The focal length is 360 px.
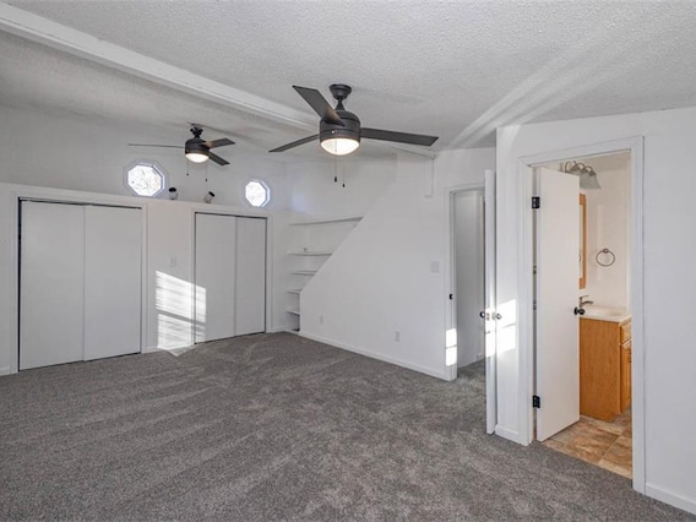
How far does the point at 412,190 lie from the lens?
14.2 feet

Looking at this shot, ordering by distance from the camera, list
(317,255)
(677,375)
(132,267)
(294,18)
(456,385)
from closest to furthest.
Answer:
1. (294,18)
2. (677,375)
3. (456,385)
4. (132,267)
5. (317,255)

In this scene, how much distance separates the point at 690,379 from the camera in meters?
2.05

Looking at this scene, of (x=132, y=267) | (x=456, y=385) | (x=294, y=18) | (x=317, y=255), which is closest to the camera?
(x=294, y=18)

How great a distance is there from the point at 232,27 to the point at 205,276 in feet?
14.1

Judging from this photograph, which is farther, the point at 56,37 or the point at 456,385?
the point at 456,385

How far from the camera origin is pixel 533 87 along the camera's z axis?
6.91ft

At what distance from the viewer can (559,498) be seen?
207cm

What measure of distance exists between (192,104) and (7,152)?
8.96 ft

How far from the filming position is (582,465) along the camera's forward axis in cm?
242

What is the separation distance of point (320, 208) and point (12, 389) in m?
4.52

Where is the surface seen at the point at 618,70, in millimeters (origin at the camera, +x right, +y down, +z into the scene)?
(1312, -925, 1788)

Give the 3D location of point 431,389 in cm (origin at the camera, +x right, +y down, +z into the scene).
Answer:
(85, 130, 371)

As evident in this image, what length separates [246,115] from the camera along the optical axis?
376cm

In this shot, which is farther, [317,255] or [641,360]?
[317,255]

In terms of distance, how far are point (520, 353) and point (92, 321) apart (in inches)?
192

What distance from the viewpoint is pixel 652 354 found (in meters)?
2.16

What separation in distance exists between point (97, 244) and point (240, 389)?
2743 mm

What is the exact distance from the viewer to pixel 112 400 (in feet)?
11.0

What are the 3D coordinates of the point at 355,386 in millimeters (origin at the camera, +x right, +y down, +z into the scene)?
(80, 1300, 3753)

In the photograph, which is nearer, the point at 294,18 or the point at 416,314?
the point at 294,18

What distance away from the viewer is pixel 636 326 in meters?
2.21

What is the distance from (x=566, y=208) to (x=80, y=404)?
451cm
